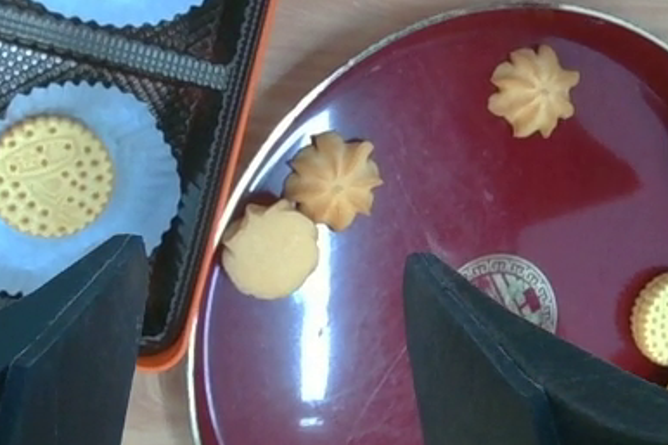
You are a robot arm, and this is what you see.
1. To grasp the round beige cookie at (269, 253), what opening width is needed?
About 4 cm
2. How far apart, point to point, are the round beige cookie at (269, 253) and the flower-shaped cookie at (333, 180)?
About 4 cm
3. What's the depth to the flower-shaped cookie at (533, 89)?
About 34 cm
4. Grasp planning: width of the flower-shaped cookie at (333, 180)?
About 4 cm
